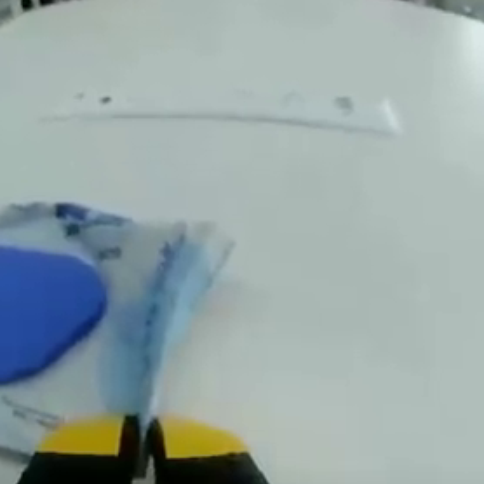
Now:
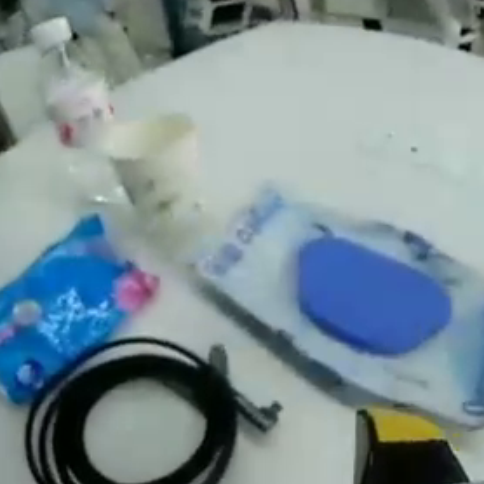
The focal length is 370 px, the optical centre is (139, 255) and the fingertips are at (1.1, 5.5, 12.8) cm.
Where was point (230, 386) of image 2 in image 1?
out of view
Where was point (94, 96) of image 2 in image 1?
out of view
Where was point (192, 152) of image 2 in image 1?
out of view
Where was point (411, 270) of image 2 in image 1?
[53, 256]
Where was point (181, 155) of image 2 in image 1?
out of view
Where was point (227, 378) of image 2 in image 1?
out of view
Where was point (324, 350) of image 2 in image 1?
out of view
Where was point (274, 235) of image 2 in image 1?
out of view
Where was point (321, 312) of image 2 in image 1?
out of view
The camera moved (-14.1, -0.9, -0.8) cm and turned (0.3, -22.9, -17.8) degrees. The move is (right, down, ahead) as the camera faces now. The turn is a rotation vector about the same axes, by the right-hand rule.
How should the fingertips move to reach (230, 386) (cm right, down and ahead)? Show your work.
Same point in image 1: out of view, so can't triangulate
Depth by eye: about 17.4 cm
Right of the camera: about 4.6 cm
Down from the camera: about 6.6 cm
Offset = (right, down, depth) - fingertips = (4.6, 6.6, 17.4) - (1.1, 5.5, 12.8) = (3.5, 1.1, 4.6) cm
Would closing now pinch that exact spot? no
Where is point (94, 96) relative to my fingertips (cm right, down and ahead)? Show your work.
Same point in image 1: out of view, so can't triangulate
Depth by eye: about 29.0 cm
Right of the camera: about -3.8 cm
Down from the camera: about -13.4 cm
Offset = (right, down, depth) - fingertips = (-3.8, -13.4, 29.0) - (1.1, 5.5, 12.8) = (-4.9, -18.9, 16.2) cm
Would closing now pinch that exact spot? no
